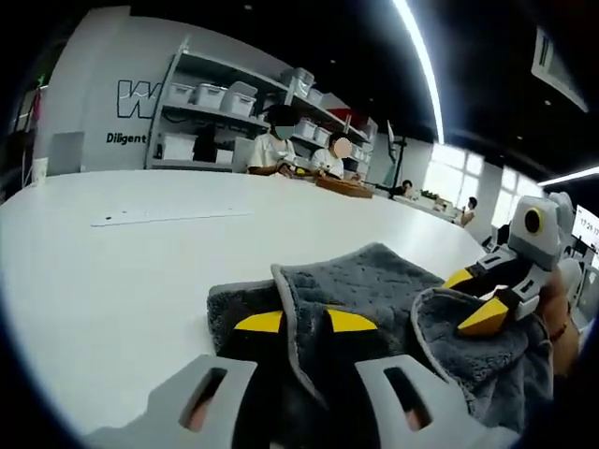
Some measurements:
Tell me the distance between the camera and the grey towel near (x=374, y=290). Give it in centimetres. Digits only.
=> 17
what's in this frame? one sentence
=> A wide-angle view over a white table where two grippers with yellow tips are handling a dark grey cloth, with people seated and shelves of white bins in the background.
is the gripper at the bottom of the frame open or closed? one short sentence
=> Its jaws are partly open, with part of the cloth between them.
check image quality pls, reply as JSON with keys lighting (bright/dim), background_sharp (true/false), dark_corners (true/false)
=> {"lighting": "bright", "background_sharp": false, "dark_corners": true}
